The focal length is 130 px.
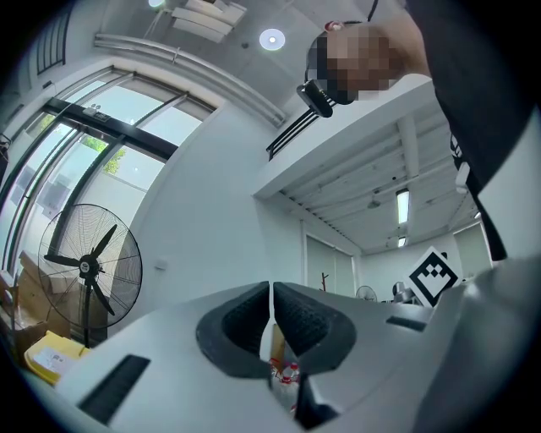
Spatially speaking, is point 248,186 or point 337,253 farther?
point 337,253

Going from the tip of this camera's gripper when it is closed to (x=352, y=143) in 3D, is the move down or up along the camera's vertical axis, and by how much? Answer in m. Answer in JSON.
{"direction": "up", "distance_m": 0.828}

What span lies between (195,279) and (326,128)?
2.227 m

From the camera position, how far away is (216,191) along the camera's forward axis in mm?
1744

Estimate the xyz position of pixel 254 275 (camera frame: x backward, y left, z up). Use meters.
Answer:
(-1.679, 0.247, -0.823)

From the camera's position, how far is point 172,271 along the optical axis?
3.569ft

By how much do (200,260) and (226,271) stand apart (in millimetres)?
344

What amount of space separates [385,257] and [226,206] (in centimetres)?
618.2

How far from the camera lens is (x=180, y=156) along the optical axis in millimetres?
1521

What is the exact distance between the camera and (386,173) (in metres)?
1.702

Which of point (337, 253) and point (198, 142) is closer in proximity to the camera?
point (198, 142)

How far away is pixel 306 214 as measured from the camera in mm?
2951

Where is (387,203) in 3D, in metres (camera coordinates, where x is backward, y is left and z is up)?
(-2.283, -2.605, 0.295)

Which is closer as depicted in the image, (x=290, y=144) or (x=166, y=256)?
(x=166, y=256)

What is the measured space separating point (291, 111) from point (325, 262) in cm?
458.7

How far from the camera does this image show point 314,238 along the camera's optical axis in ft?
10.341

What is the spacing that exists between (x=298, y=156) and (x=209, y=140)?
64.72 inches

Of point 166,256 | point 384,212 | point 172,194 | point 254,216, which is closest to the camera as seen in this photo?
point 166,256

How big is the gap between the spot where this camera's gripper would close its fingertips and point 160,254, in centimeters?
155.2

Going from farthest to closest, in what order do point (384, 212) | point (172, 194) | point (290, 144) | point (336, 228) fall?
point (336, 228) → point (384, 212) → point (290, 144) → point (172, 194)

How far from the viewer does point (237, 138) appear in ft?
7.974

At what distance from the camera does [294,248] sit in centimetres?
238.9

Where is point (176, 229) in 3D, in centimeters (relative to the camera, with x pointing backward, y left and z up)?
(-125.2, 108.6, -15.0)

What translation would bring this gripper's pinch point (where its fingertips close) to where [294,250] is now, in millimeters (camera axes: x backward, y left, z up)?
(-2255, -428, -603)

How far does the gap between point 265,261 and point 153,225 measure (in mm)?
1537

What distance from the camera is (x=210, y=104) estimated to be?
2777mm

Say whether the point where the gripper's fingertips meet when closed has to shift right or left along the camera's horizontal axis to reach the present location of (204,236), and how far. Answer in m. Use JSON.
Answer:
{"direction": "left", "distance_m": 0.823}
